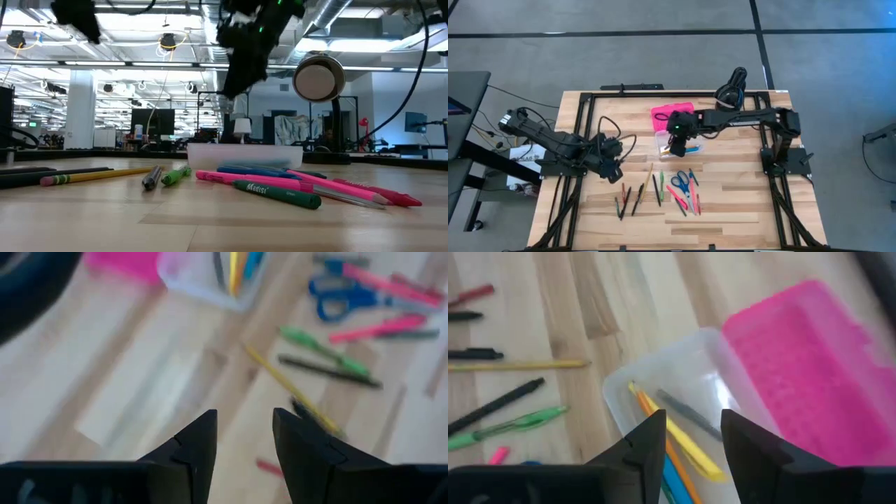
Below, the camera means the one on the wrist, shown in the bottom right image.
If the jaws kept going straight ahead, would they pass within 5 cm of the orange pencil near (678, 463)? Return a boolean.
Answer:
false
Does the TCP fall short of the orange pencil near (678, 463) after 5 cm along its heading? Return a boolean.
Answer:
true
